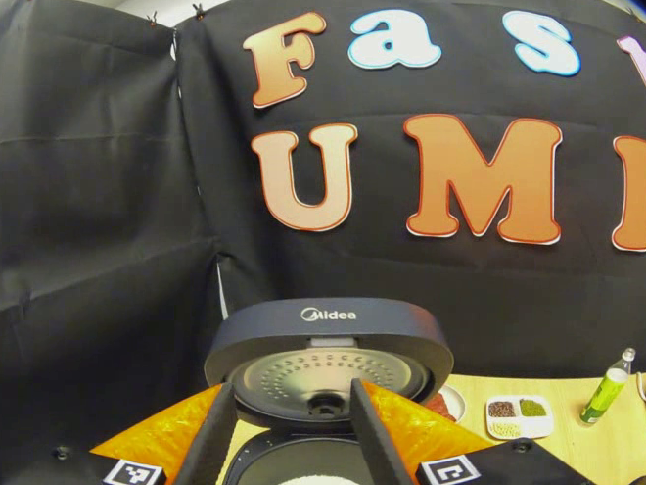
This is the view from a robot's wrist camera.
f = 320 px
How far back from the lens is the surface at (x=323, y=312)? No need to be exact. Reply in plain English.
The camera sees the surface at (x=323, y=312) at a depth of 20 cm.
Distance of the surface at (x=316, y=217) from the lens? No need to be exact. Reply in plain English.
The distance between the lens and the surface at (x=316, y=217) is 82 cm.
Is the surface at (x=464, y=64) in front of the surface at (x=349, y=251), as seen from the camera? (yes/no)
Yes.
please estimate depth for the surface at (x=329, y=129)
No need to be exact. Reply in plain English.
The camera sees the surface at (x=329, y=129) at a depth of 74 cm.
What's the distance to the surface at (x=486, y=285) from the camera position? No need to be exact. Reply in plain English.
The distance from the camera to the surface at (x=486, y=285) comes out to 65 cm.
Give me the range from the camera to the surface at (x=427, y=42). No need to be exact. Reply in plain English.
Along the camera's viewing axis, the surface at (x=427, y=42) is 58 cm out.
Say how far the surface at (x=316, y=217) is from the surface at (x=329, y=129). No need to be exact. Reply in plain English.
The estimated distance from the surface at (x=329, y=129) to the surface at (x=316, y=217) is 26 cm.
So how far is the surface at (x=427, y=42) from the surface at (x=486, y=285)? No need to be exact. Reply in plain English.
The distance from the surface at (x=427, y=42) to the surface at (x=486, y=285) is 66 cm.
